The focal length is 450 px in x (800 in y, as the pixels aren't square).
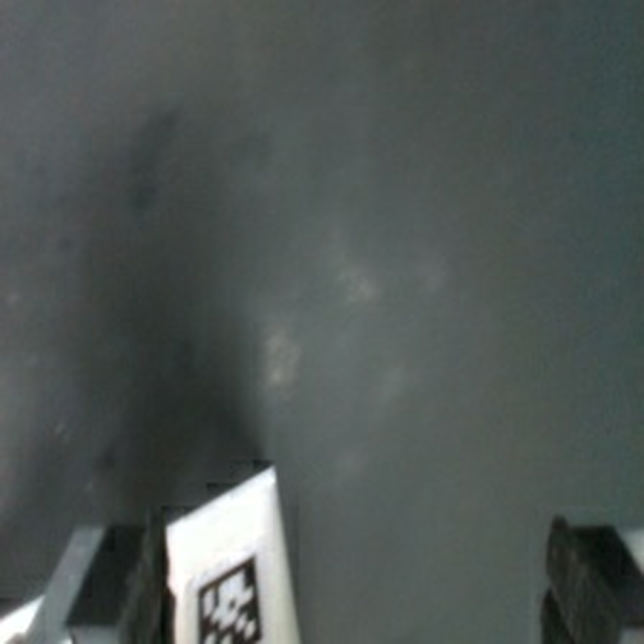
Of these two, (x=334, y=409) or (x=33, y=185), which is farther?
(x=334, y=409)

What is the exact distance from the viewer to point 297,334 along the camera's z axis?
160mm

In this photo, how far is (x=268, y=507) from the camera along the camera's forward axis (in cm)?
16.4

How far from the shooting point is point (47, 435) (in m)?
0.145

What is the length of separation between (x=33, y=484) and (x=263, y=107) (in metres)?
0.102

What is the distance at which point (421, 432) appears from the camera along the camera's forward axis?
188mm

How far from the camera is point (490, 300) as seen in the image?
0.179m

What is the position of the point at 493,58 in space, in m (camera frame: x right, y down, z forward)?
(0.055, -0.048, 0.152)

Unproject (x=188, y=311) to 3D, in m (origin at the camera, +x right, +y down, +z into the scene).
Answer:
(-0.045, -0.001, 0.147)

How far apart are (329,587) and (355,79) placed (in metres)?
0.122

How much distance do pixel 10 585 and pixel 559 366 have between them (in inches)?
8.61

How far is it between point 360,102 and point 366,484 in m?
0.089

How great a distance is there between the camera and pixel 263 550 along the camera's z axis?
0.506 ft

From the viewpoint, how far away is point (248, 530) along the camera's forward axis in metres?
0.160

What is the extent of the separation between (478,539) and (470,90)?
12.3cm

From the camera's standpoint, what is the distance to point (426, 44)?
0.144 metres

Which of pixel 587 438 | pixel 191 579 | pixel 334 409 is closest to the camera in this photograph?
pixel 191 579

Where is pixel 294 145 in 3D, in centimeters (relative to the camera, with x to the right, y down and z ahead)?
(-1.0, -3.0, 14.2)

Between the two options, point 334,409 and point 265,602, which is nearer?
point 265,602

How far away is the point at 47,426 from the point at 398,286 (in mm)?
120

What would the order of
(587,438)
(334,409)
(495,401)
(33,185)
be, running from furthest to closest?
(587,438), (495,401), (334,409), (33,185)

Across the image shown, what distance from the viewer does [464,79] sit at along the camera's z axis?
151mm

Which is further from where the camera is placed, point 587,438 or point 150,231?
point 587,438
